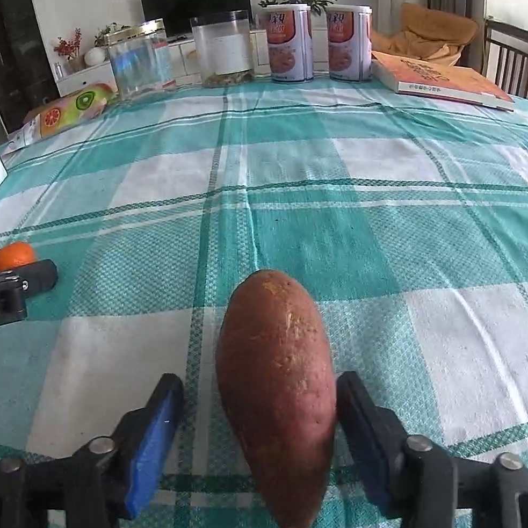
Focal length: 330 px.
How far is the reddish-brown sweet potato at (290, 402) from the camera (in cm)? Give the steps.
Physical size ≈ 3.4 cm
Edges: (225, 413), (335, 395)
Size in pixels = sqrt((335 - 225)^2 + (413 - 395)^2) = 111 px
Depth = focal length * physical size / size in pixels = 330 * 3.4 / 111 = 10.1 cm
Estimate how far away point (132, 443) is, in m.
0.075
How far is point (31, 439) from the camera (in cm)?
11.5
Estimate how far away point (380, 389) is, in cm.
11.9
